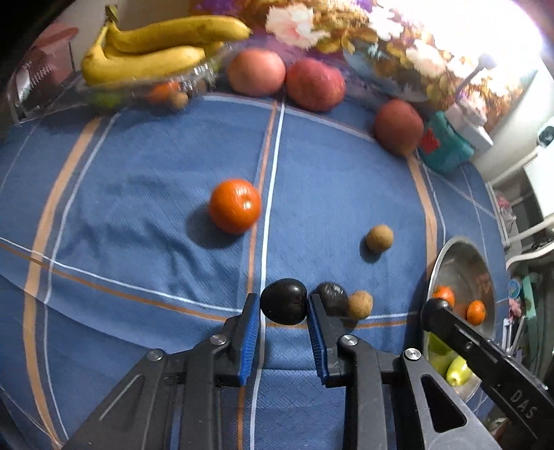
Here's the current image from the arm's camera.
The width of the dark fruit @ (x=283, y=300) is 27 mm.
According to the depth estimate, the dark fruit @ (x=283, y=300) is 115 mm from the camera.
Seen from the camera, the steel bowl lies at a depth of 223 mm.
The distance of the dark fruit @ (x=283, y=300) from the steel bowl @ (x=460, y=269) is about 280 mm.
